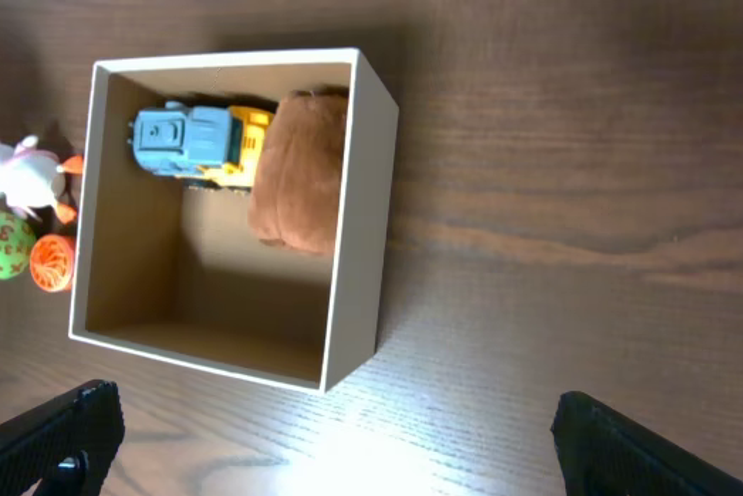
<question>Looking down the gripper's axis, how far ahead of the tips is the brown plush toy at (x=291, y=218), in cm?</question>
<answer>around 18.4 centimeters</answer>
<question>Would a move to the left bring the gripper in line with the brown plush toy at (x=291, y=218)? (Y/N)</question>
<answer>Y</answer>
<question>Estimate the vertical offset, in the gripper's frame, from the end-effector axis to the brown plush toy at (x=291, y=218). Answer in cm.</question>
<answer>down: 2.3 centimeters</answer>
